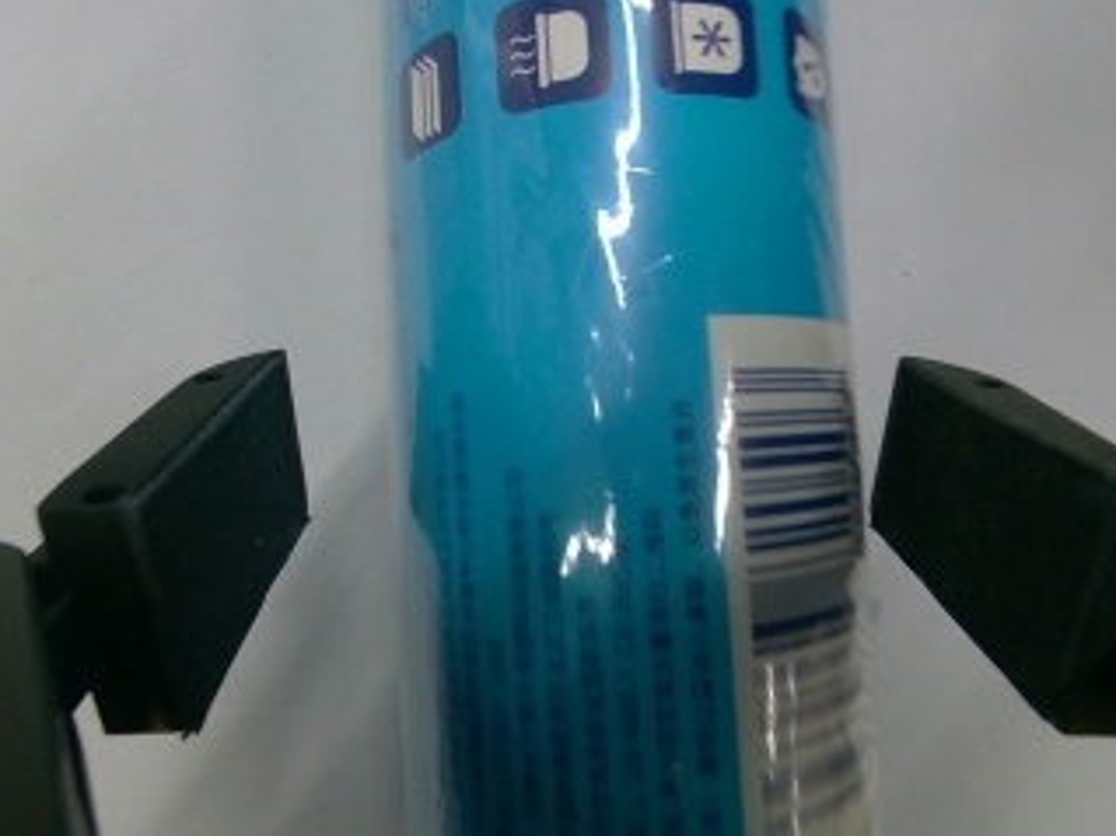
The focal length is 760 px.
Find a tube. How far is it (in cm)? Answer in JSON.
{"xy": [620, 348], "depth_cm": 7.6}
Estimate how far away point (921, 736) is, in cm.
13.2
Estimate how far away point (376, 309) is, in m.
0.134
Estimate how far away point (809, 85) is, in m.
0.084
